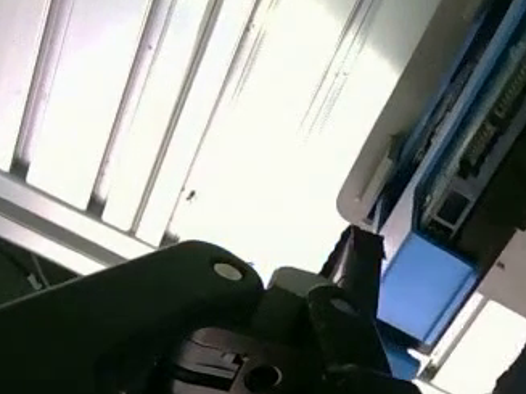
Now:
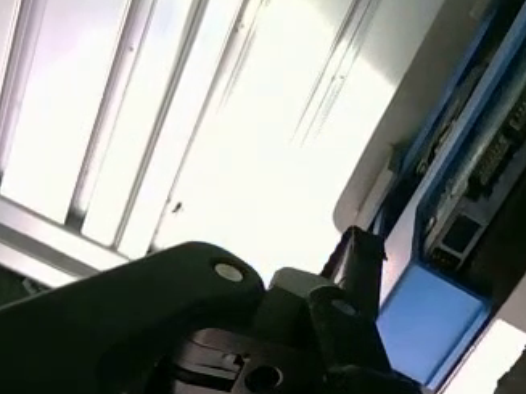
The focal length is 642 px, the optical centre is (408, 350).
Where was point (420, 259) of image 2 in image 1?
[418, 229]
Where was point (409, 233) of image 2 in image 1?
[408, 208]
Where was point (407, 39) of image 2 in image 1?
[406, 38]
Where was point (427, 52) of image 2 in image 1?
[424, 50]
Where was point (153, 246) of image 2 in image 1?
[167, 233]
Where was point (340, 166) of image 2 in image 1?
[343, 156]
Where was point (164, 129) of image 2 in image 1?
[181, 121]
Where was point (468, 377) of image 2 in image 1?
[463, 355]
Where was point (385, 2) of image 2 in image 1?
[385, 4]
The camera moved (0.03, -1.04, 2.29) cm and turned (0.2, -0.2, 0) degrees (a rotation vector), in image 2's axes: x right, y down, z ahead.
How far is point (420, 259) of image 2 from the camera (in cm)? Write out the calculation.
Same point in image 1: (418, 229)
Lens distortion: small
Without the rotation = (418, 229) rotated by (-0.2, 0.2, 0) degrees = (420, 231)
Disparity in y = 231 - 259 = -28 px
Pixels from centre = 231 - 350 = -119 px
Depth = (focal length * move down - pixels from centre * move ahead) / disparity = (642 * (-1.04) - (-119) * 2.29) / (-28) = (-667.68 - (-272.51)) / (-28) = -395.17 / (-28) = 14.1 cm
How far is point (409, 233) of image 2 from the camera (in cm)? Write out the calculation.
Same point in image 1: (408, 208)
Lens distortion: small
Without the rotation = (408, 208) rotated by (-0.2, 0.2, 0) degrees = (410, 210)
Disparity in y = 210 - 233 = -23 px
Pixels from centre = 210 - 350 = -140 px
Depth = (focal length * move down - pixels from centre * move ahead) / disparity = (642 * (-1.04) - (-140) * 2.29) / (-23) = (-667.68 - (-320.6)) / (-23) = -347.08 / (-23) = 15.1 cm
